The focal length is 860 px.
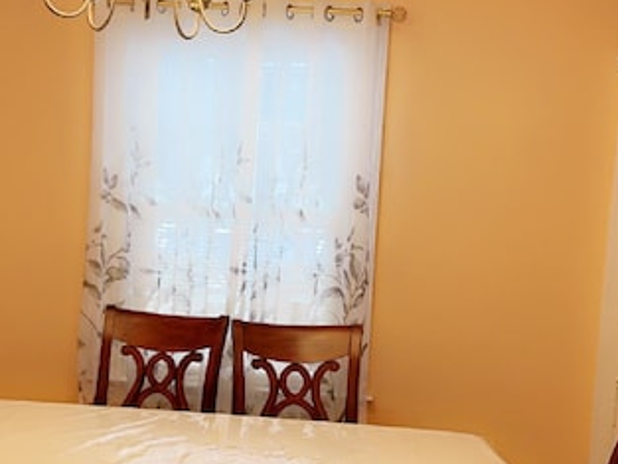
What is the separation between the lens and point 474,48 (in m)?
3.18

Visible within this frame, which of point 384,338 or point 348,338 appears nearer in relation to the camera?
point 348,338

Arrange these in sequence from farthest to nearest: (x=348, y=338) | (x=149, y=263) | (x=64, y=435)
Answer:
(x=149, y=263), (x=348, y=338), (x=64, y=435)

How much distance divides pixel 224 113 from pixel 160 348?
0.92m

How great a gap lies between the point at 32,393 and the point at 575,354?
2.06 m

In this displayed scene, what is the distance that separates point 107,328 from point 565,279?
65.5 inches

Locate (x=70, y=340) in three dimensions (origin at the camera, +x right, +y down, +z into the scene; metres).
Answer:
(-0.92, 0.42, 3.25)

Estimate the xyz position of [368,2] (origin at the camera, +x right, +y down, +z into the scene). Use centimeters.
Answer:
(21, -81, 310)

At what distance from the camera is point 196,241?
3.14 m

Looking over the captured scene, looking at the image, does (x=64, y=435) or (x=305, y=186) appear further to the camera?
(x=305, y=186)

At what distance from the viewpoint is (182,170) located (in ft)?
10.3

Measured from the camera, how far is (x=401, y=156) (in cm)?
321

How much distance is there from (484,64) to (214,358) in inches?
57.5

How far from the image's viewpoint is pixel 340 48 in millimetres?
3114

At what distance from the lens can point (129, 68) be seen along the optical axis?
310cm

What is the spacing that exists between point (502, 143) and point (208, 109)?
3.53 feet

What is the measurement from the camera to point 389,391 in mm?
3275

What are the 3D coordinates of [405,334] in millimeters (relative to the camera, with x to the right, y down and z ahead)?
(361, 386, 3261)

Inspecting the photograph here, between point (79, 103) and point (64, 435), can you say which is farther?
point (79, 103)

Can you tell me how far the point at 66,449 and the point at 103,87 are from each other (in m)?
1.48

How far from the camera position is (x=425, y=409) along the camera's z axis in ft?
10.7

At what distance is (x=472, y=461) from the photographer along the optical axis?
7.13 ft

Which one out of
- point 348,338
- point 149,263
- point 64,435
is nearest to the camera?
point 64,435
